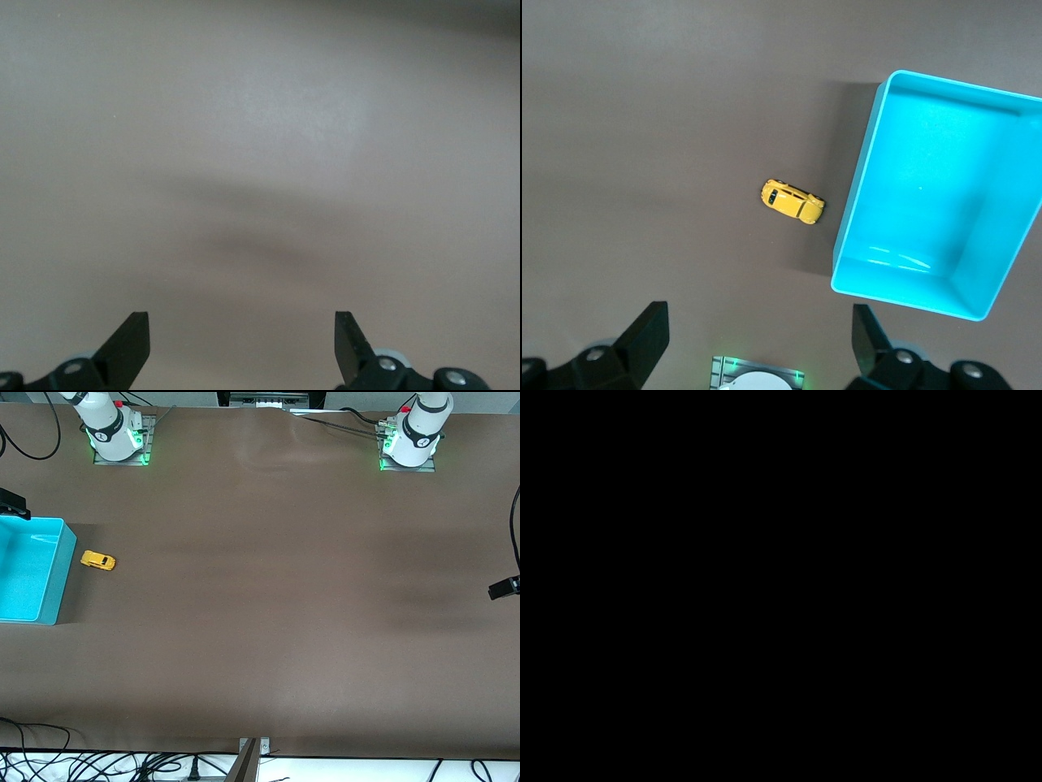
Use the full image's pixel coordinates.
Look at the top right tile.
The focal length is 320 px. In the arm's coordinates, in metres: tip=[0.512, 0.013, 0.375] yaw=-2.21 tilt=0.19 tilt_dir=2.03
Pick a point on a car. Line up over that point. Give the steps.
Car: at (791, 202)
Spot straight below the gripper: (794, 170)
Offset right in the picture ≈ -0.001 m
Offset up in the picture ≈ -0.048 m
Picture right, in the arm's axes = (cos(yaw), sin(yaw)) = (cos(-2.21), sin(-2.21)) = (-0.597, -0.803)
Picture up, in the arm's axes = (-sin(yaw), cos(yaw)) = (0.803, -0.597)
Move = offset right · picture right + offset up · picture up = -0.001 · (-0.597, -0.803) + (-0.048) · (0.803, -0.597) = (-0.038, 0.029) m
New position = tip + move = (0.512, 0.013) + (-0.038, 0.029) = (0.474, 0.042) m
Length of the move = √((-0.038)² + 0.029²) = 0.048 m
Lined up to begin with (within 0.02 m)? 0.048 ≥ 0.02, so no
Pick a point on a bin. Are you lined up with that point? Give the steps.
Bin: at (859, 182)
Spot straight below the gripper: (794, 170)
Offset right in the picture ≈ 0.091 m
Offset up in the picture ≈ 0.003 m
Picture right, in the arm's axes = (cos(yaw), sin(yaw)) = (cos(-2.21), sin(-2.21)) = (-0.597, -0.803)
Picture up, in the arm's axes = (-sin(yaw), cos(yaw)) = (0.803, -0.597)
Move = offset right · picture right + offset up · picture up = 0.091 · (-0.597, -0.803) + 0.003 · (0.803, -0.597) = (-0.052, -0.075) m
New position = tip + move = (0.512, 0.013) + (-0.052, -0.075) = (0.460, -0.062) m
Length of the move = √((-0.052)² + (-0.075)²) = 0.091 m
Lined up (within 0.02 m)? 0.091 ≥ 0.02, so no
